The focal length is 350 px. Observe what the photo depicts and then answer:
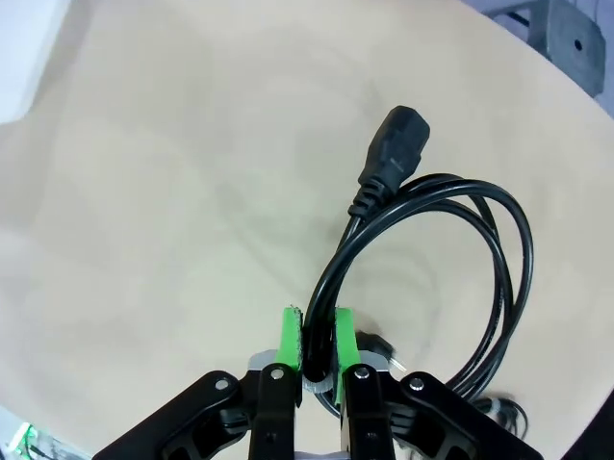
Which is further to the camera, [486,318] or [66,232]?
[486,318]

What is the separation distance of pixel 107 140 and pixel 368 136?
0.201 m

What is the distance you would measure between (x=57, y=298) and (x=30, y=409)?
0.215 meters

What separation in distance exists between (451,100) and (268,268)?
0.194m

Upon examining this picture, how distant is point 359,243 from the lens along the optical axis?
133 mm

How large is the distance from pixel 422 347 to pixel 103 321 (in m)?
0.294

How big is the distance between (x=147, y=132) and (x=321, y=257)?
0.165 metres

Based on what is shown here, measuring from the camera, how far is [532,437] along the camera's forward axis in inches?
14.06

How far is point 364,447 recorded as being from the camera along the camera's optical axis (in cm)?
7.2

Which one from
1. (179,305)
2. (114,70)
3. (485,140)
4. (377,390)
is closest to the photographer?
(377,390)

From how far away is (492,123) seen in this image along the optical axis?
9.71 inches

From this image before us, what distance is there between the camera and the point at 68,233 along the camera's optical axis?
25.2 centimetres

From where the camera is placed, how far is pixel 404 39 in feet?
0.750

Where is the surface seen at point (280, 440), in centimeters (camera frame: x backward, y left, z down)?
(-7.3, 0.6, 5.0)

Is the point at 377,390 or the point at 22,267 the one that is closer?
the point at 377,390

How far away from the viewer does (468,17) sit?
0.224 metres

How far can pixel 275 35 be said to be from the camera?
225 millimetres

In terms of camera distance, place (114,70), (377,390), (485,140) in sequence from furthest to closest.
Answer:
(485,140) > (114,70) > (377,390)

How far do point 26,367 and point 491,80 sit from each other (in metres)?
0.556

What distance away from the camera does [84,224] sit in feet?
0.824

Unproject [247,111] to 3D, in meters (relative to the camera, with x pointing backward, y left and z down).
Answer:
(-0.238, 0.042, -0.085)

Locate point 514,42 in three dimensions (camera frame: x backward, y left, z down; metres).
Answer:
(-0.229, -0.176, -0.160)

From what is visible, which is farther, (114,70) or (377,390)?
(114,70)
